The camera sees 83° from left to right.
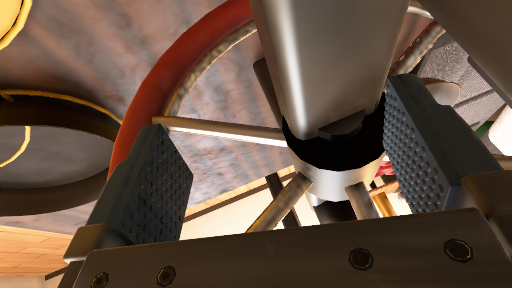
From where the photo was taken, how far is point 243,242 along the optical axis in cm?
6.7

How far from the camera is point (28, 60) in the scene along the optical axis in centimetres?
31.3

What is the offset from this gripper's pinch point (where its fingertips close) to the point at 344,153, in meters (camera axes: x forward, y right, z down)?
(0.017, 0.037, 0.009)

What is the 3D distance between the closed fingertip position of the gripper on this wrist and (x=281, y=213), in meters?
0.063

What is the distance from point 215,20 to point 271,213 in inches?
6.52

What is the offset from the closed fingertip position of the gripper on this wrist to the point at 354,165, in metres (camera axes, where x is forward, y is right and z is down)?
(0.013, 0.041, 0.015)

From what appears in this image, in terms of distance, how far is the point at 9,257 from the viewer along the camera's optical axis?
2593 mm

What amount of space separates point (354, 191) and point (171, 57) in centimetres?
17.3

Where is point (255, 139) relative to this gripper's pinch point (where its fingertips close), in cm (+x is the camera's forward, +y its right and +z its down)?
(6.8, -0.9, 0.1)

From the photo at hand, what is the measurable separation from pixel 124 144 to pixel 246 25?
5.36 inches

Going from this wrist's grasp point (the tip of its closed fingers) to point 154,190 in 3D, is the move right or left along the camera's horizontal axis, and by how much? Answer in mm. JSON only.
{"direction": "left", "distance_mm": 49}

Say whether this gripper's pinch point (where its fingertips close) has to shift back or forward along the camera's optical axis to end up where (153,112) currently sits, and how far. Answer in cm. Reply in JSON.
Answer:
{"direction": "forward", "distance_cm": 9.2}

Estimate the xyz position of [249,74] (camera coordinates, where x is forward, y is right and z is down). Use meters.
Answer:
(0.453, -0.010, -0.109)

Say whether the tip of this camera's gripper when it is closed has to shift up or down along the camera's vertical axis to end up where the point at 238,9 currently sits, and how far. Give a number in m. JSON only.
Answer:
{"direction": "up", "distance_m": 0.108}

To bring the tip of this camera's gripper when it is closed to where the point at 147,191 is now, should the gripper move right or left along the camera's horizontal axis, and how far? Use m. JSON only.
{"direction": "left", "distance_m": 0.049}

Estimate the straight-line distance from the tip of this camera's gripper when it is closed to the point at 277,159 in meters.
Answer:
0.658

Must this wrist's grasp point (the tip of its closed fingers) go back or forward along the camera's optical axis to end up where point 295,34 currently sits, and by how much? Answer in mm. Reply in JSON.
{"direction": "back", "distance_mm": 45}

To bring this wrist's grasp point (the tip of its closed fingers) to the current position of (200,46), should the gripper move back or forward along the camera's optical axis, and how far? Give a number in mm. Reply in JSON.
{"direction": "forward", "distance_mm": 110}

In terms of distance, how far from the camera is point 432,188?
0.084 m

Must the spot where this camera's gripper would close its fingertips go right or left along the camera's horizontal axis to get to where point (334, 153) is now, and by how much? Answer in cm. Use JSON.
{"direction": "right", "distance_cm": 3.2}
